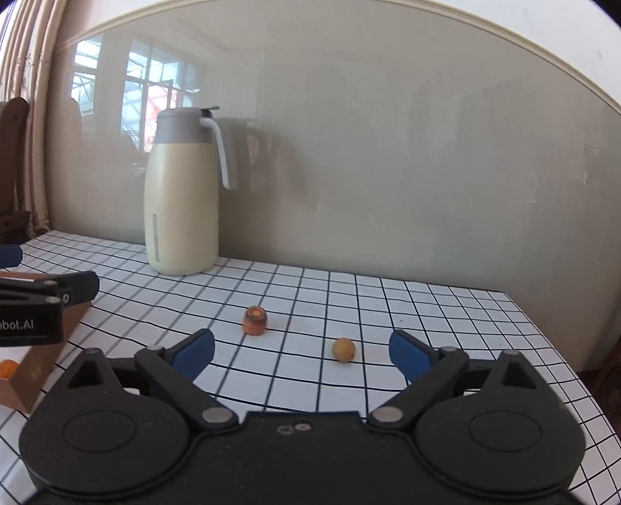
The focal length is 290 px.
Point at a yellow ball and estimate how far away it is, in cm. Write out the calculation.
Pixel: (344, 349)
Endpoints: (343, 337), (343, 362)
Size in the image = 362 − 337 = 25 px
Actual size ≈ 2.7 cm
Distance from the camera = focal length × actual size / size in the image = 290 × 2.7 / 25 = 31.3 cm
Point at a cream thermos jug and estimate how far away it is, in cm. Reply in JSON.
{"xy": [182, 185], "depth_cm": 39.9}
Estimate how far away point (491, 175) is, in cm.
45.4
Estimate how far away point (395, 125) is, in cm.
45.1
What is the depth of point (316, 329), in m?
0.360
